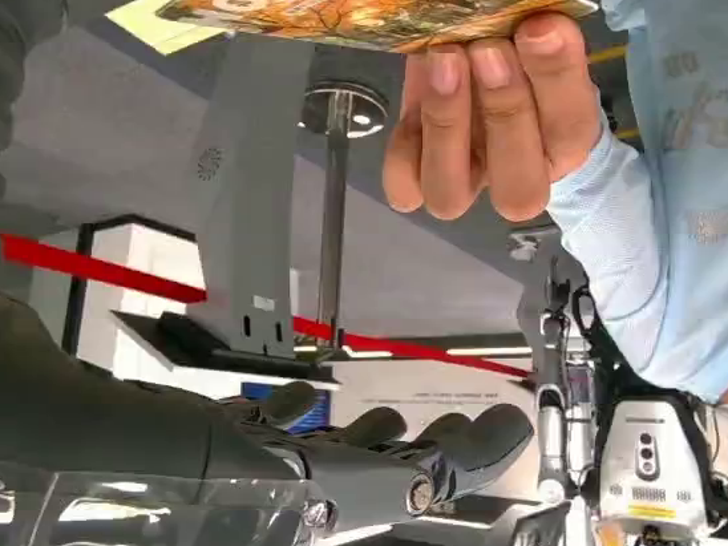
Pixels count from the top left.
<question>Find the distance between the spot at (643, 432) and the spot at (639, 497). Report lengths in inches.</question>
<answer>7.2</answer>
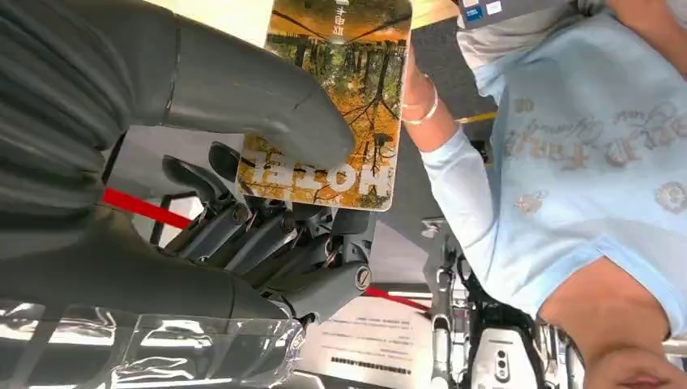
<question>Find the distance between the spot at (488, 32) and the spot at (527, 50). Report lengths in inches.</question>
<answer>3.2</answer>
